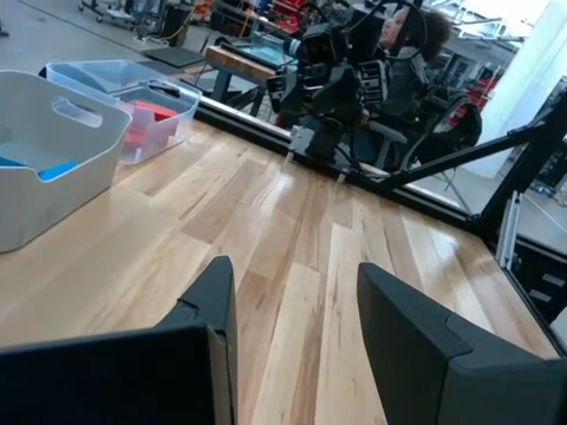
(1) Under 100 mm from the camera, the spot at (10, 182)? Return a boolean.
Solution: False
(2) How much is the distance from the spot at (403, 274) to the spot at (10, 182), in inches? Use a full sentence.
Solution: The real-world distance between the spot at (403, 274) and the spot at (10, 182) is approximately 17 in.
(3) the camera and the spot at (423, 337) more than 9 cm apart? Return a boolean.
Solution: False
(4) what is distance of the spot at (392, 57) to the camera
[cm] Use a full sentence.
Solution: The spot at (392, 57) lies at roughly 60 cm from the camera.
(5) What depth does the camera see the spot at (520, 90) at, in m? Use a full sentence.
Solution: Measured from the camera, the spot at (520, 90) is 3.51 m away.
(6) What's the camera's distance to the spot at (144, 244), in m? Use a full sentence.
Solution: The spot at (144, 244) is at a depth of 0.37 m.
